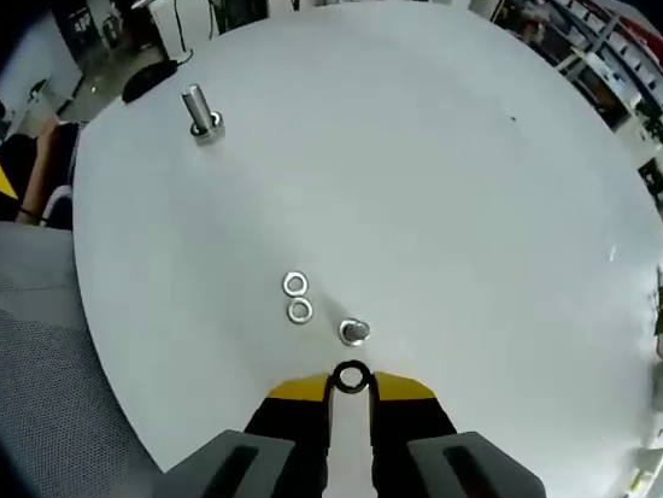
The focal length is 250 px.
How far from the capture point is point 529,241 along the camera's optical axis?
202 mm

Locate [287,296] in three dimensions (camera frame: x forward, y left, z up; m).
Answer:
(0.182, 0.032, -0.034)

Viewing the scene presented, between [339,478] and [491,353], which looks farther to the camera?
[491,353]

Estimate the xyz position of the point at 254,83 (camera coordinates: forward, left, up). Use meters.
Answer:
(0.264, 0.098, 0.211)

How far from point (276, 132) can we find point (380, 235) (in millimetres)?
147

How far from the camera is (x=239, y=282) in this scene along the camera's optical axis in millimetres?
185

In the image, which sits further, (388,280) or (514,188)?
(514,188)

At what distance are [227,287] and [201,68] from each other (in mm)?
359

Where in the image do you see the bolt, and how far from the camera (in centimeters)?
[200,112], 19.7 centimeters

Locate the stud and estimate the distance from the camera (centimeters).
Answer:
[353,330], 17.4 centimeters

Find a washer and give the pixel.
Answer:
(351, 379)

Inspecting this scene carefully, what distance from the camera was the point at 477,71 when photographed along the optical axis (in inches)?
12.05

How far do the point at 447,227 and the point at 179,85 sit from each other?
1.356 ft

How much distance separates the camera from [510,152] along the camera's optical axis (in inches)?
9.47

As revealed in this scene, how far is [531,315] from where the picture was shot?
17.8 cm

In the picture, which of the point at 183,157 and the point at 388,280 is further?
the point at 183,157

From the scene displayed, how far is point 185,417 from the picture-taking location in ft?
0.480

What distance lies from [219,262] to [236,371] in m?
0.086

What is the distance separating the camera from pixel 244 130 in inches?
9.26

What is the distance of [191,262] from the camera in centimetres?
18.9
